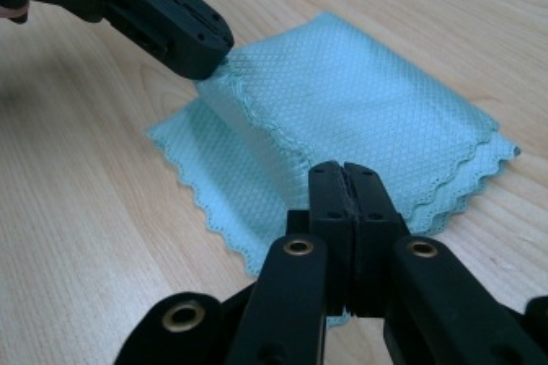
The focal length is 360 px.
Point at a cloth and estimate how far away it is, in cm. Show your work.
Location: (356, 90)
Edges: (228, 243), (414, 67)
Apparent size = √((414 − 228)² + (243 − 67)²) = 256 px
True size ≈ 12.1 cm
Distance from the camera = focal length × true size / apparent size = 360 × 12.1 / 256 = 17.0 cm
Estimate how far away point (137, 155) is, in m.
0.177
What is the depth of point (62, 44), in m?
0.230
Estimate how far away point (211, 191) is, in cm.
16.2
